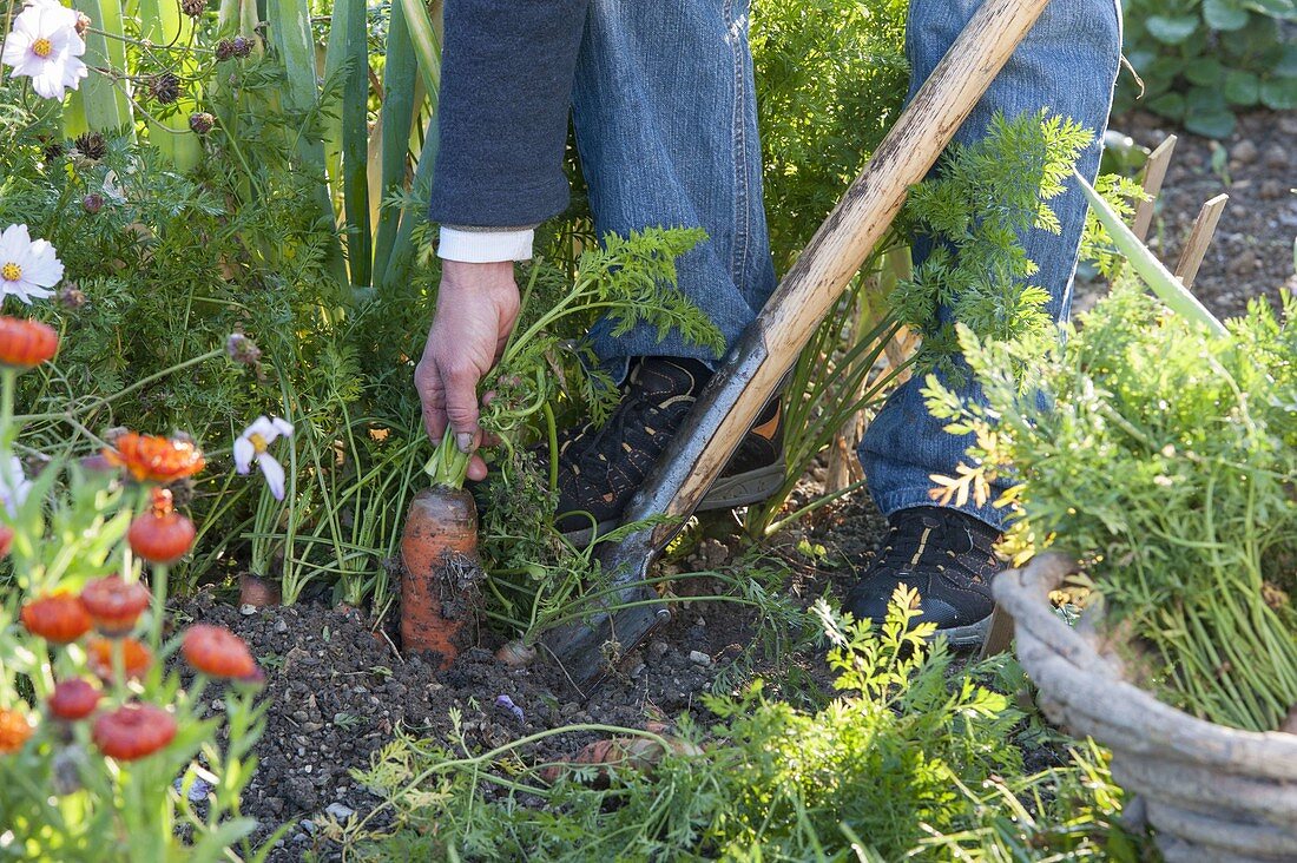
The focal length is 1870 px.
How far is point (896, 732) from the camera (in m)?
1.40
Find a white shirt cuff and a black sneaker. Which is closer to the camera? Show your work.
White shirt cuff: at (485, 245), depth ≈ 168.5 cm
Black sneaker: at (645, 440), depth ≈ 187.3 cm
Compare the depths: 168.5 < 187.3
Closer: white shirt cuff
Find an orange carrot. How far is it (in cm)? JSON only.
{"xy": [440, 572], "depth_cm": 171.2}
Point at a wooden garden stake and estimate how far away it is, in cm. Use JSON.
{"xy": [1153, 184], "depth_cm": 219.0}
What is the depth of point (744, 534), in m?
2.05
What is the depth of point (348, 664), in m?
1.66
